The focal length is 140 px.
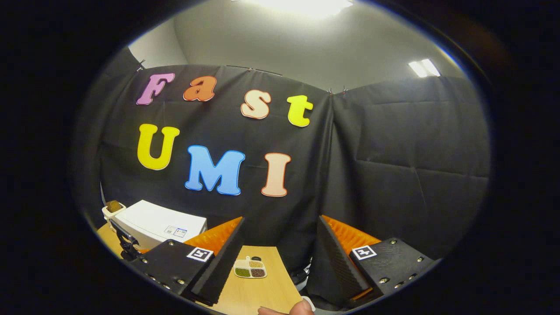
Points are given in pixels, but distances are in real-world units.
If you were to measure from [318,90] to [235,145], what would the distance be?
0.848m

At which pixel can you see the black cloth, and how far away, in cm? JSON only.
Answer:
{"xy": [393, 175], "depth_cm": 46.2}

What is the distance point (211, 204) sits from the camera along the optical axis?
0.717 metres

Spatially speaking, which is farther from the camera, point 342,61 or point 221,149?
point 342,61

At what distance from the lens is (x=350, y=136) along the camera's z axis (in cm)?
76.4

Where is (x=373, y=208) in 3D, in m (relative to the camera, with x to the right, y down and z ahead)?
(0.436, 0.256, 0.516)

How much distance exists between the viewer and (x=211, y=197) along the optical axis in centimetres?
72.1

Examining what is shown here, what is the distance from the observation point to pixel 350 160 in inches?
28.94

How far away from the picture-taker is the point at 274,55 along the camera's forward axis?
1267 mm

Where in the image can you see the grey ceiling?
(284, 47)

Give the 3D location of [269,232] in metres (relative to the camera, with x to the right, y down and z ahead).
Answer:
(-0.074, 0.526, 0.791)

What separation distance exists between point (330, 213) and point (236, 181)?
1.947 feet

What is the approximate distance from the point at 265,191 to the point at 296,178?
221 mm

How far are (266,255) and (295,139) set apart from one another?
2.759 feet

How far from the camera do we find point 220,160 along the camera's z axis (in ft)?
2.451

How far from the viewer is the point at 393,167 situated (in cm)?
47.2

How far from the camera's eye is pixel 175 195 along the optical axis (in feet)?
2.100

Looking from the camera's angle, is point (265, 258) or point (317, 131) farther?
point (317, 131)

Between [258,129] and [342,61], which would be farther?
[342,61]
